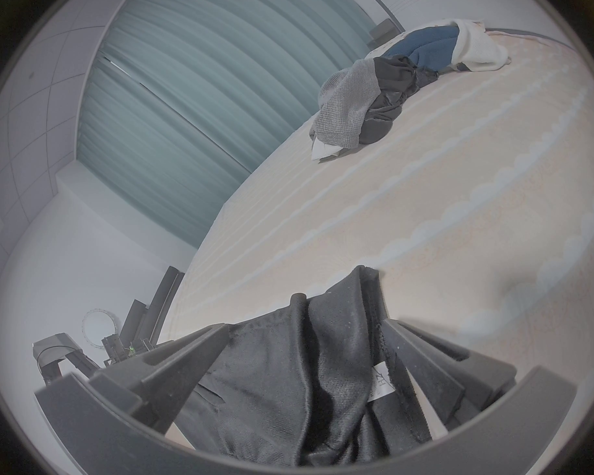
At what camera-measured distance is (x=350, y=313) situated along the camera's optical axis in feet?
0.33

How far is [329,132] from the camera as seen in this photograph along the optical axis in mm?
248

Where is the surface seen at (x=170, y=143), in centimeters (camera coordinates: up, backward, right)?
(95.4, -133.8, -128.5)

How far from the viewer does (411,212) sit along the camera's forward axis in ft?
0.42

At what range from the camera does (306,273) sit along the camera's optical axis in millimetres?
182

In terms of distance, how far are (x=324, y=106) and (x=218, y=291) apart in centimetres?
41.8

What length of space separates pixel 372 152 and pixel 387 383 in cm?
26.5

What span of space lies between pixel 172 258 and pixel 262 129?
6.823 ft

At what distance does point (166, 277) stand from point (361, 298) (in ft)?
8.60

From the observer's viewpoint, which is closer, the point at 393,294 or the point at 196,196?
the point at 393,294

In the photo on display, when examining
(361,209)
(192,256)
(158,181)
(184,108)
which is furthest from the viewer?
(192,256)

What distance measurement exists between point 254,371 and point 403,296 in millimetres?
147

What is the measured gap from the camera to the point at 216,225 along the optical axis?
3.419 feet

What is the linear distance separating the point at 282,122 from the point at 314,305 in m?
1.54

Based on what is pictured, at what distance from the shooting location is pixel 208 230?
84.62 inches

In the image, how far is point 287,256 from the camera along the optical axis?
228 millimetres

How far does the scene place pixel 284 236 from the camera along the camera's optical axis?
0.26 metres

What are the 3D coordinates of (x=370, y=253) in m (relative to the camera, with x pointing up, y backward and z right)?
(-0.013, -0.138, 0.064)

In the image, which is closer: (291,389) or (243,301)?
(291,389)

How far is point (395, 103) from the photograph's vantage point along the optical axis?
233 millimetres

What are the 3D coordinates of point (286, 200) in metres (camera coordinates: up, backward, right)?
(0.076, -0.346, -0.021)

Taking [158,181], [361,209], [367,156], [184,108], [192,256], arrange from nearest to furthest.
[361,209], [367,156], [184,108], [158,181], [192,256]

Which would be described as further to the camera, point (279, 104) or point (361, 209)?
point (279, 104)
